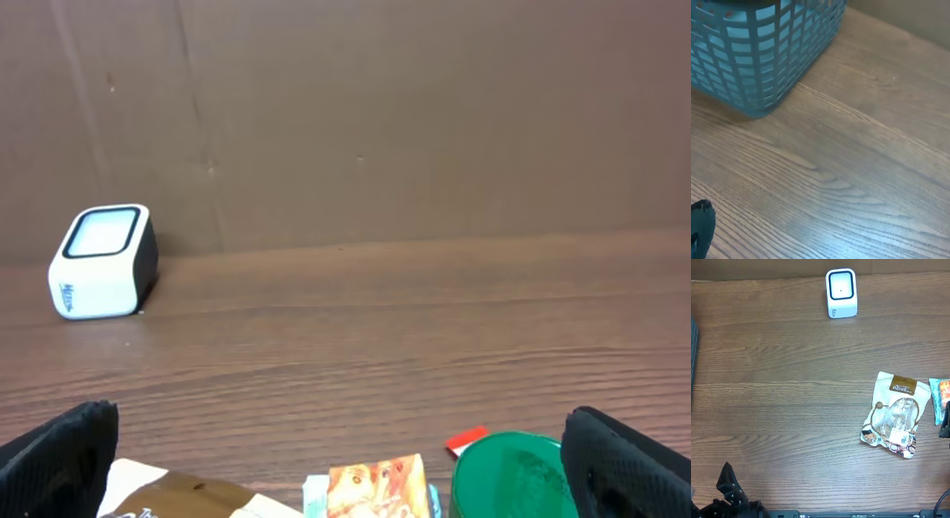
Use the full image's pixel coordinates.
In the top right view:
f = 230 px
Query: remaining fingertip advance to the basket seen at 747,49? Report lengths in cm.
Result: 23.7 centimeters
Query: From the wrist camera's point of view, how high or low is the basket seen at 747,49 relative to the gripper's aim? Report lengths in cm.
Result: up 3.4 centimeters
Query: How far left or right of the fingertips is the basket seen at 747,49? Report lengths in cm.
Result: left 10.9 centimeters
